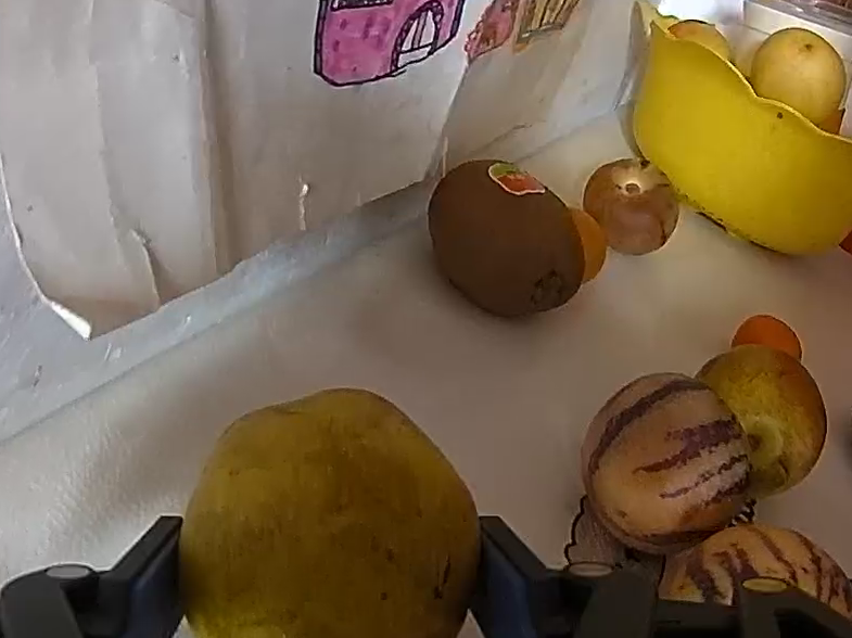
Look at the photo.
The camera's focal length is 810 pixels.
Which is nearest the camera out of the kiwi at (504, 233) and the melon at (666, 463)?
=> the melon
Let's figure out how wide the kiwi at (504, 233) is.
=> 0.05 meters
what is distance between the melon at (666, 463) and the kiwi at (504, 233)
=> 0.11 meters
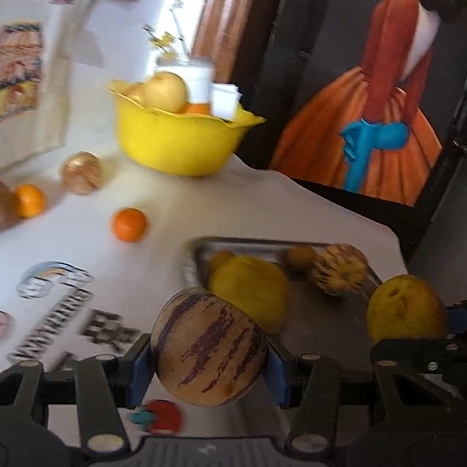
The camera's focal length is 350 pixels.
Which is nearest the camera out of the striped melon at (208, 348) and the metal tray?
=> the striped melon
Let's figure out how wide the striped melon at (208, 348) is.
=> 0.05 meters
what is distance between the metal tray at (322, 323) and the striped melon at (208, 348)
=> 0.19 meters
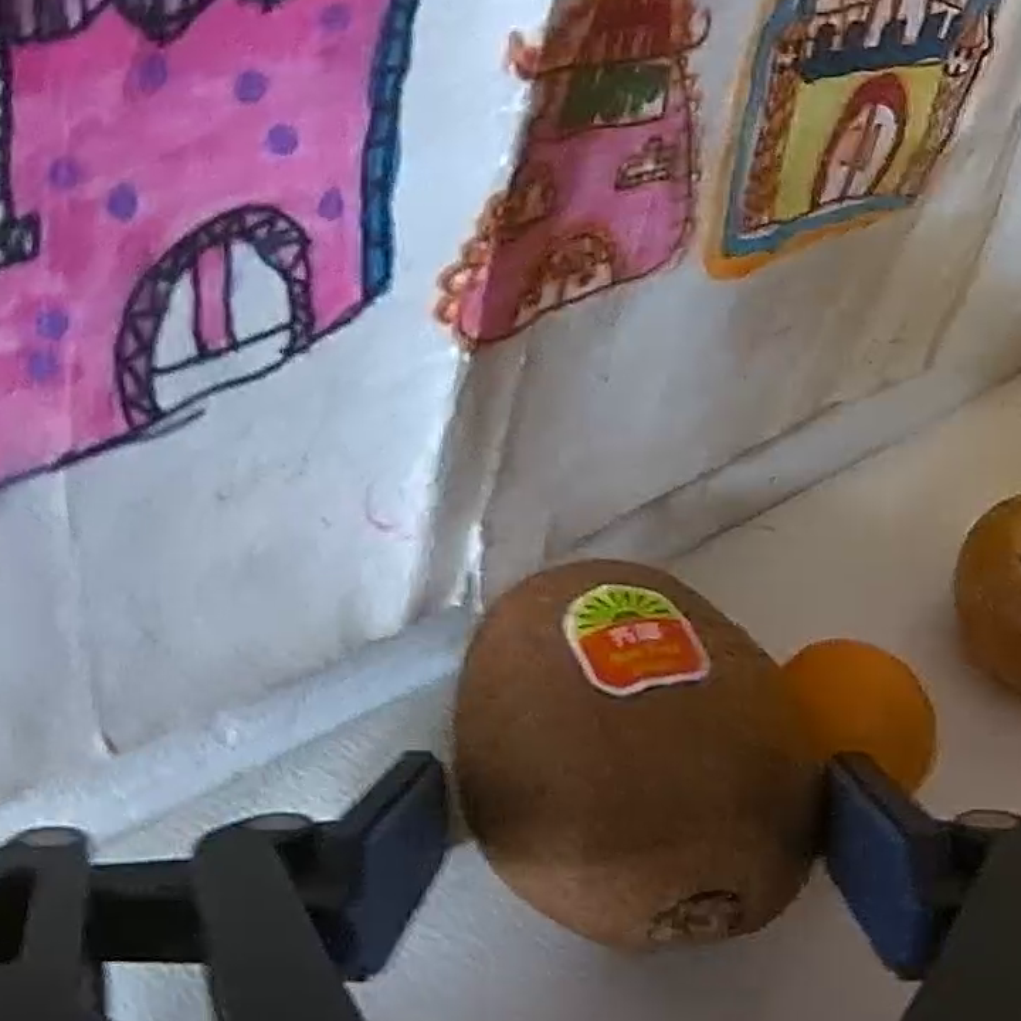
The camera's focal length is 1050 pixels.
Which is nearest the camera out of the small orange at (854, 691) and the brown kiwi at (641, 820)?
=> the brown kiwi
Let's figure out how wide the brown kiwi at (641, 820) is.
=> 0.05 meters
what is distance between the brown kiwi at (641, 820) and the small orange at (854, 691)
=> 0.06 meters
